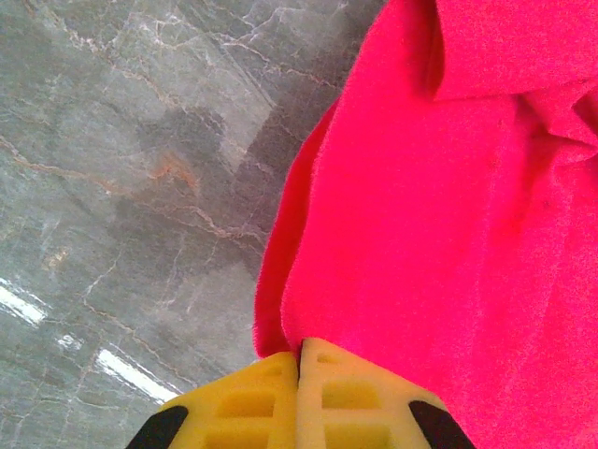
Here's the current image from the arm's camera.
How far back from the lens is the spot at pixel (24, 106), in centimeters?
Close to 12.6 centimeters.
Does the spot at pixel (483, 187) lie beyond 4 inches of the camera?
Yes.
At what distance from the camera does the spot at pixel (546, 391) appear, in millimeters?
I'd estimate 219 millimeters.
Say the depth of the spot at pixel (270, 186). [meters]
Roughly 0.157 meters.
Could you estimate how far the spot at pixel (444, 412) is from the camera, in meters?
Depth: 0.060 meters.
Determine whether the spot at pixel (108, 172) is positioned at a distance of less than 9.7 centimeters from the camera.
No.
